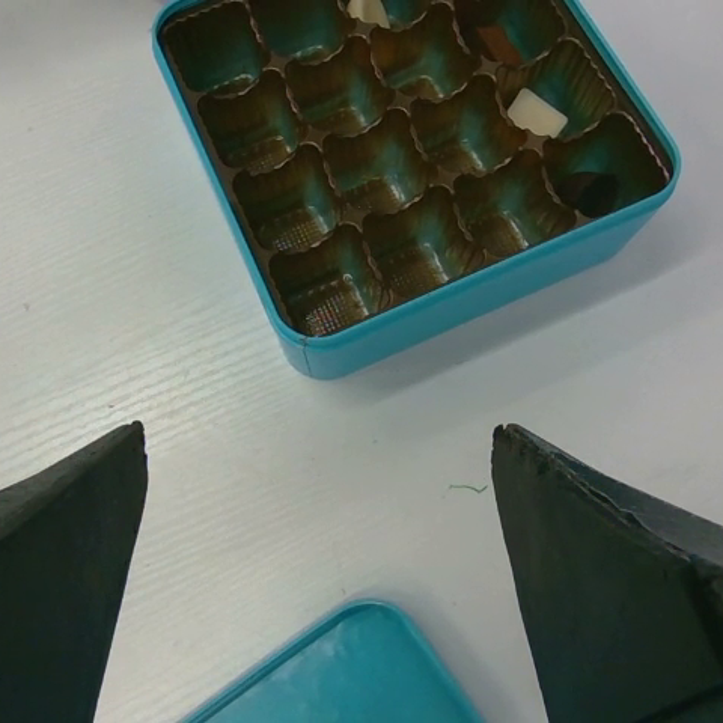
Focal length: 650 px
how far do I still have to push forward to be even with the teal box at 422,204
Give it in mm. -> approx. 154 millimeters
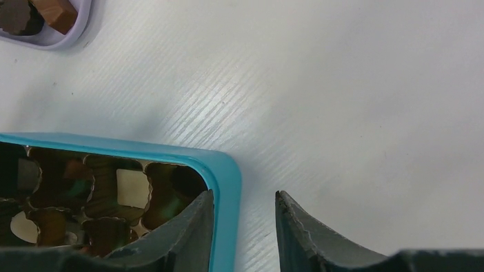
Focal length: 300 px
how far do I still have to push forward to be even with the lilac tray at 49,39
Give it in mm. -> approx. 144 millimeters
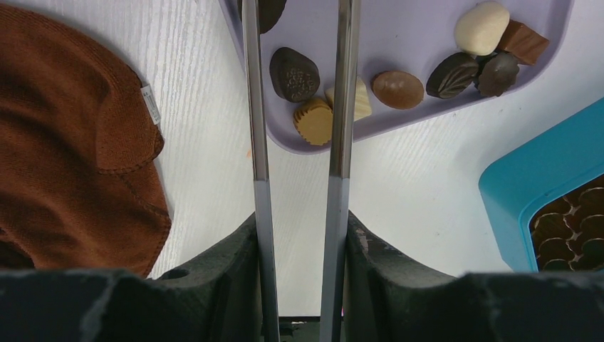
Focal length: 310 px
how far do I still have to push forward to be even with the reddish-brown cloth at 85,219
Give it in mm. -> approx. 22 millimeters
